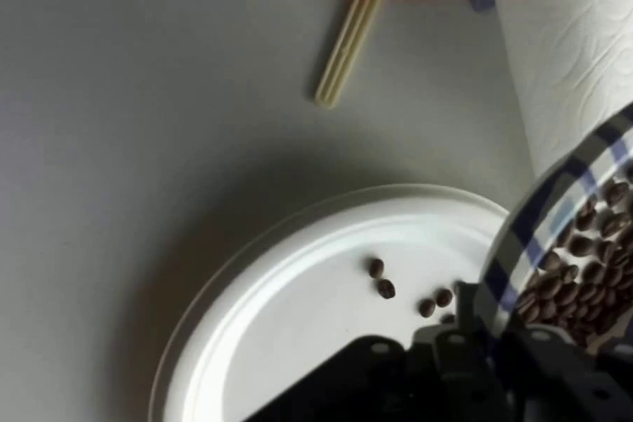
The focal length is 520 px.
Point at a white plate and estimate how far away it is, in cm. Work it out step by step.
Pixel: (289, 301)
Edges: (150, 417), (474, 194)
Apparent size = sqrt((474 - 150)^2 + (417 - 194)^2) = 393 px
Physical size: about 17.9 cm
Depth = focal length * physical size / apparent size = 520 * 17.9 / 393 = 23.7 cm
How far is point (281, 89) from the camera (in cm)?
20.4
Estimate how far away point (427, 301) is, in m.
0.268
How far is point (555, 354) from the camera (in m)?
0.121
